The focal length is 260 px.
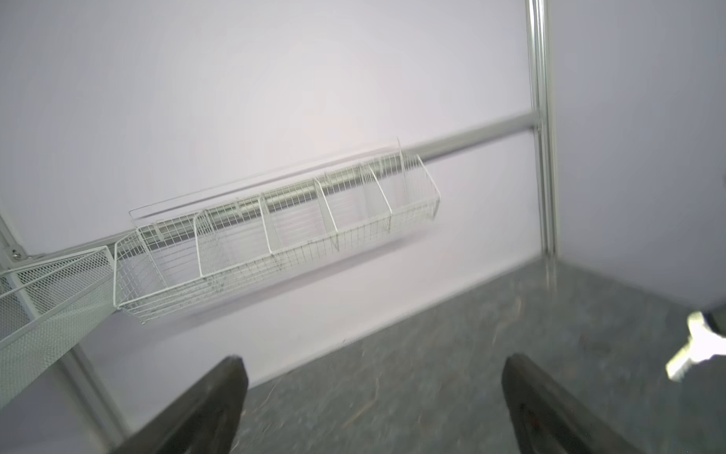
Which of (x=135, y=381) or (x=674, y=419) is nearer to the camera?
(x=674, y=419)

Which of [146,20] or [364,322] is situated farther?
[364,322]

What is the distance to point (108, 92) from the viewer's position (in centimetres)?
46.9

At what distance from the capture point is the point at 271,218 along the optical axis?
1.900ft

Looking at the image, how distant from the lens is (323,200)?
59.5cm

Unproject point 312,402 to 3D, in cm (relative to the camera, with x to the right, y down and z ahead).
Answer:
(-9.9, 32.2, 52.7)

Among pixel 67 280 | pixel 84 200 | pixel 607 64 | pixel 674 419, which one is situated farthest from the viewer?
pixel 607 64

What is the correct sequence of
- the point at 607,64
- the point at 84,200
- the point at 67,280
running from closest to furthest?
the point at 67,280 → the point at 84,200 → the point at 607,64

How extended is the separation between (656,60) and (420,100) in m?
0.45

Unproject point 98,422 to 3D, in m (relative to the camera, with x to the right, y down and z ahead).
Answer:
(-0.528, 0.365, 0.547)

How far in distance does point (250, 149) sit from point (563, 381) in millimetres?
686

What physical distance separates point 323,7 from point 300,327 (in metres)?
0.67

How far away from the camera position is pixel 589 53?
0.59m

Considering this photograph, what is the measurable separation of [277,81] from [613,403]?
0.76 m

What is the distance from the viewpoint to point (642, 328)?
0.47 meters

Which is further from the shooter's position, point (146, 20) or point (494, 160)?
point (494, 160)

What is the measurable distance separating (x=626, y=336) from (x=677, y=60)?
0.48 meters

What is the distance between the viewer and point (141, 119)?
0.49 meters

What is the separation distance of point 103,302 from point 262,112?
409mm

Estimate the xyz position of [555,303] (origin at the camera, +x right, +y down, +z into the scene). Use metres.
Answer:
(0.432, 0.159, 0.584)

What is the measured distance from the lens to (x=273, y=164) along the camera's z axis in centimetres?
55.8

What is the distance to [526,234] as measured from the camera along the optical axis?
2.667ft

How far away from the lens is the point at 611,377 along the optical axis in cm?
41.3
